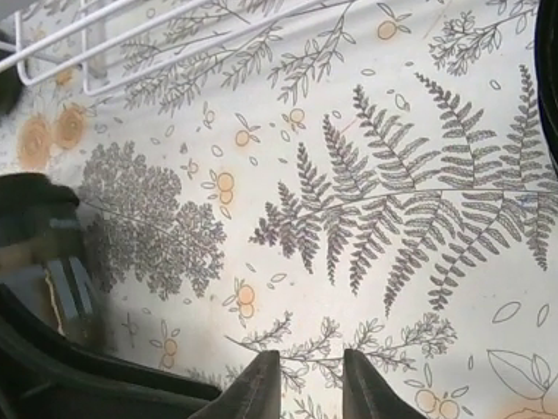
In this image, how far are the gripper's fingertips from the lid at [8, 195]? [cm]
22.9 centimeters
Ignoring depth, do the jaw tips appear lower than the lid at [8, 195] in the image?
yes
